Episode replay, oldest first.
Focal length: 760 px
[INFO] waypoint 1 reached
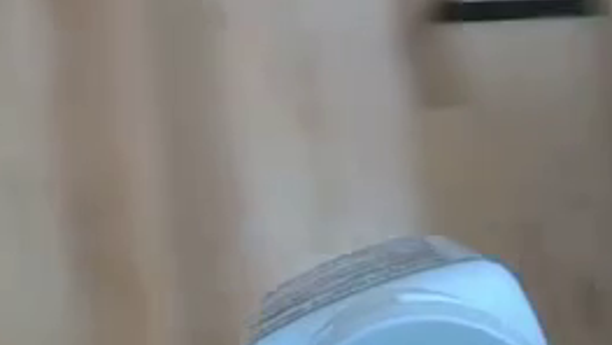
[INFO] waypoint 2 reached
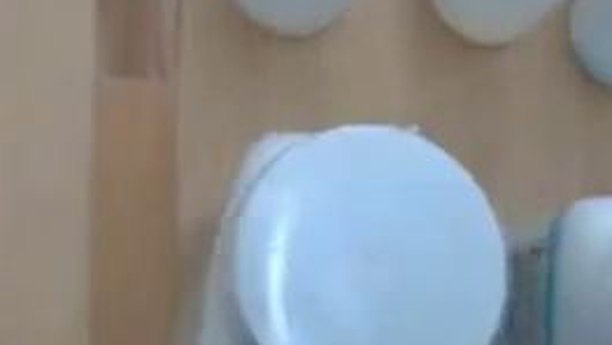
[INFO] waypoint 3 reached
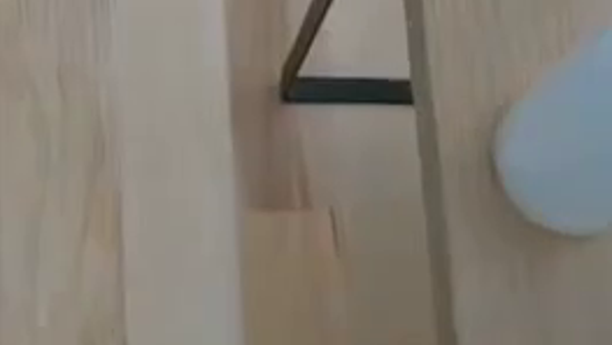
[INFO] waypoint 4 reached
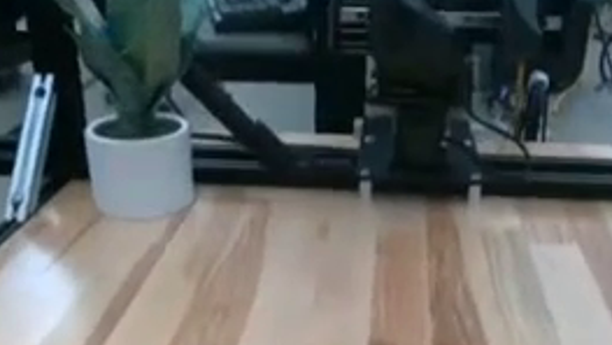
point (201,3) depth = 76.7 centimetres
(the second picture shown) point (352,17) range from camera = 20.4 centimetres
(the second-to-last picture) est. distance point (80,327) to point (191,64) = 11.4 centimetres
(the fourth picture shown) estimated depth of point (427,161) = 74.4 centimetres
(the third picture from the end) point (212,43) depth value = 19.2 centimetres
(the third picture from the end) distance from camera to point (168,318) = 31.3 centimetres
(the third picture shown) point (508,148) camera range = 15.5 centimetres
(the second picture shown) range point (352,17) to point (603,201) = 9.2 centimetres
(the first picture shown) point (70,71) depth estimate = 36.9 centimetres
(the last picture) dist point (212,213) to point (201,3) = 21.0 centimetres
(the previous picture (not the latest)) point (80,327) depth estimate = 27.1 centimetres
